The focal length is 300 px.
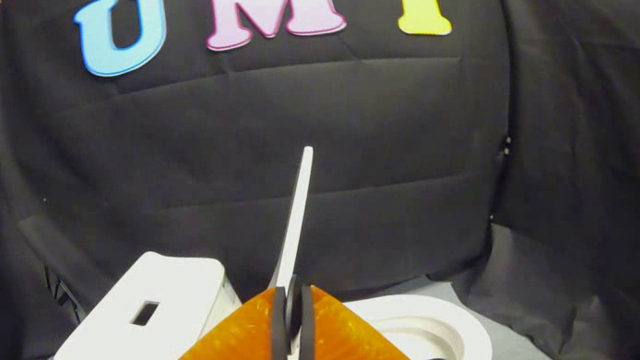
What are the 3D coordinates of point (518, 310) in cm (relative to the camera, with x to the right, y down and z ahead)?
(82.0, 61.4, 87.7)

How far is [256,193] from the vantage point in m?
0.880

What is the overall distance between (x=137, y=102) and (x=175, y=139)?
181mm

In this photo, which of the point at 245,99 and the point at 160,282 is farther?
the point at 245,99

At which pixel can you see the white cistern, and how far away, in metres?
(149, 328), 0.361 metres

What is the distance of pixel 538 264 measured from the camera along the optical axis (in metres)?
0.814

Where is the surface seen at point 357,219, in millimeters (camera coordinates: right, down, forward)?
(120, 143, 935)

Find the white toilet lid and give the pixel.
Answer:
(297,217)

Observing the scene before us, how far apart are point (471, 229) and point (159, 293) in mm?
1038

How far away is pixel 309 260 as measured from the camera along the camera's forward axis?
994mm

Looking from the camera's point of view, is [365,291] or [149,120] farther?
[365,291]

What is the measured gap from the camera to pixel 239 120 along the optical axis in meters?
0.780

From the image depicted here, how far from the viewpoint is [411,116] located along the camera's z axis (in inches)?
31.71

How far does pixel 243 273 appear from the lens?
1018mm

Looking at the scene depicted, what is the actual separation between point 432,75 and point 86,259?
1576 mm

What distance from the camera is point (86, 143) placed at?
753 millimetres

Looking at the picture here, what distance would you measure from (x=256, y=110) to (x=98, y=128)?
0.537 m

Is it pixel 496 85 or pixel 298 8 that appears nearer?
pixel 298 8

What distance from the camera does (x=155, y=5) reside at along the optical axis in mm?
612
